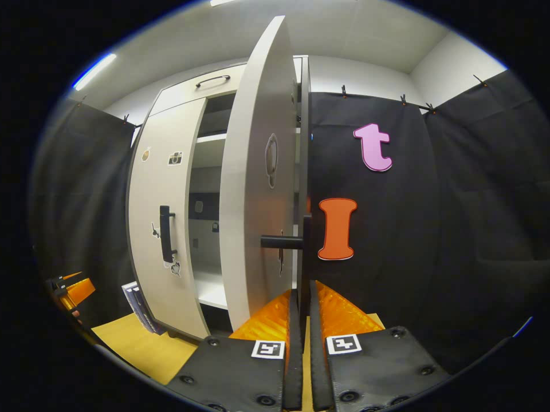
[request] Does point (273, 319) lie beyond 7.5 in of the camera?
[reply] No.
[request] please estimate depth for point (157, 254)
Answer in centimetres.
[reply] Somewhere near 16.9 cm.
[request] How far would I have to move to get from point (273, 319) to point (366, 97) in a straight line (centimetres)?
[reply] My estimate is 49.3 cm.
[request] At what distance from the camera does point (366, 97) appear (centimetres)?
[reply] Looks like 32.8 cm.
